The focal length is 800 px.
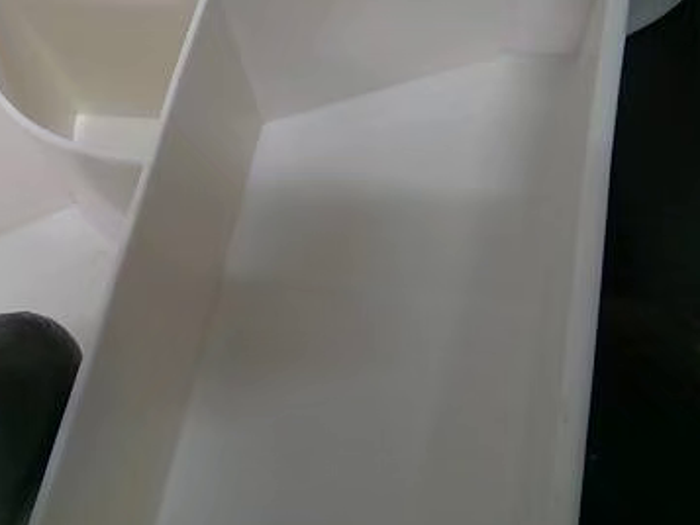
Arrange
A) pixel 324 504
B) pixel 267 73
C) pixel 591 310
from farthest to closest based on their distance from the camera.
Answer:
pixel 267 73 > pixel 324 504 > pixel 591 310

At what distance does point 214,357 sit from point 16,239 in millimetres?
48

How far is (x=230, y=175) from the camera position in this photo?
4.40 inches

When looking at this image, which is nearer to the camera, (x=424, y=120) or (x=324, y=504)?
(x=324, y=504)

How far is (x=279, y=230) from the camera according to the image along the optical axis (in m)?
0.112

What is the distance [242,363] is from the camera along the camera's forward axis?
0.334 feet

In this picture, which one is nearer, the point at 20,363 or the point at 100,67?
the point at 20,363

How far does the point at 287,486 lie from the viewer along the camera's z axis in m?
0.093

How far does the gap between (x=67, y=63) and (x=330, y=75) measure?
41mm

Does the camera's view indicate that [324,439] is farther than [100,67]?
No

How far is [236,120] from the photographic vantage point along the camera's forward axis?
0.114 metres

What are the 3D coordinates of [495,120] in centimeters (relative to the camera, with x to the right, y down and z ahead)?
(2.0, -1.9, 11.4)

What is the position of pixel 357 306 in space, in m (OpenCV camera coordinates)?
(0.001, 0.006, 0.104)

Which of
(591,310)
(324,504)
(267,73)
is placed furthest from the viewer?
(267,73)

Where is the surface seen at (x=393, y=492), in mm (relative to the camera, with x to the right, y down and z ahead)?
(5, 26, 90)

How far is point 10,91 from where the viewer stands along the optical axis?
110mm

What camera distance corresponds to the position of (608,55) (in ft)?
0.271

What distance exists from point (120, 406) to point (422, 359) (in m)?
0.037

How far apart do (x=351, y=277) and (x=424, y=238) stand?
1.1 centimetres

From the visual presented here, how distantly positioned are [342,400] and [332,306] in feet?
0.043

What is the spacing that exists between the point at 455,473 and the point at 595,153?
38 mm

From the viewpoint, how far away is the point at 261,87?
0.117 metres

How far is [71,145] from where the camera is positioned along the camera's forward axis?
0.104 metres
